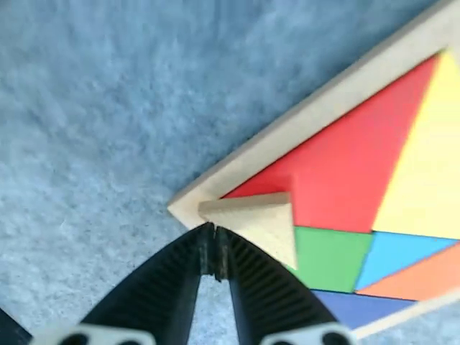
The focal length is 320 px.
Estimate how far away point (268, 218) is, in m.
0.122
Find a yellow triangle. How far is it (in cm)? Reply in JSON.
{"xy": [420, 203], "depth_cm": 12.4}
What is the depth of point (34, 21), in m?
0.107
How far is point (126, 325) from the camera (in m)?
0.078
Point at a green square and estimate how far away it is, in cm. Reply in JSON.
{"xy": [331, 255], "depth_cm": 13.9}
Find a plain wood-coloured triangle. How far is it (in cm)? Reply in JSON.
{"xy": [261, 218], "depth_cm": 12.2}
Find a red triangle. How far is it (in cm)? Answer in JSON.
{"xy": [336, 175], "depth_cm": 12.0}
